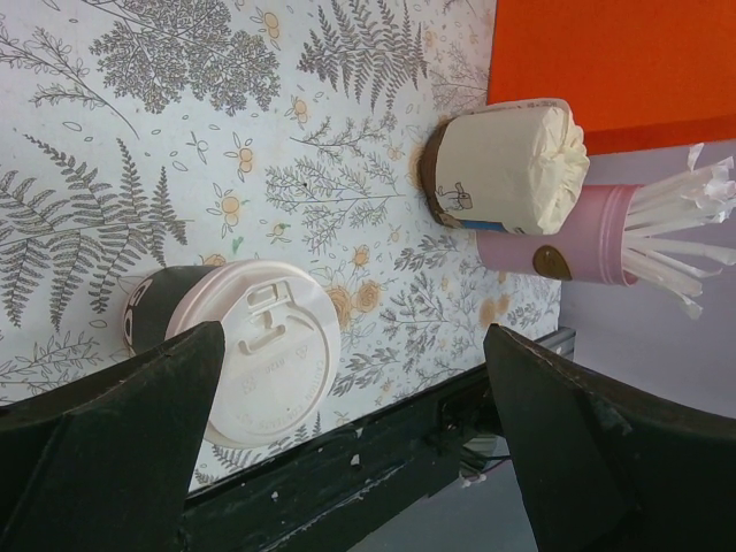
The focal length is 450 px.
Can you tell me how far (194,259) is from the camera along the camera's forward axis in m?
0.294

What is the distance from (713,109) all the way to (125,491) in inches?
19.02

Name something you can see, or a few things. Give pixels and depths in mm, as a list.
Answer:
- takeout coffee [259, 352]: 197 mm

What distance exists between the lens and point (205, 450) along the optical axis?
0.314m

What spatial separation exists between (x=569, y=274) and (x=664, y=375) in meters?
0.366

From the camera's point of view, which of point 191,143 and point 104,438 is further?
point 191,143

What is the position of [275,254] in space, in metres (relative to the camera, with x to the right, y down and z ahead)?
(-0.062, -0.019, 0.338)

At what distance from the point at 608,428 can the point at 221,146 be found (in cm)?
28.2

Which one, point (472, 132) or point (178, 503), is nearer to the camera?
point (178, 503)

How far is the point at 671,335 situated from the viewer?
0.677 m

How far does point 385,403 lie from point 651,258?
296 mm

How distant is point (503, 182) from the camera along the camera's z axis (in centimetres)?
38.4

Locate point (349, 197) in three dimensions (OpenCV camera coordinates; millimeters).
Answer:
(-8, -70, 382)

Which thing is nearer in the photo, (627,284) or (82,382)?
(82,382)

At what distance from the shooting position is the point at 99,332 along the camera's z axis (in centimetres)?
25.9

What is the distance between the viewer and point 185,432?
0.384 ft

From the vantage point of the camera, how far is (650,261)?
0.420 meters

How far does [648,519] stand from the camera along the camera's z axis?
68 mm
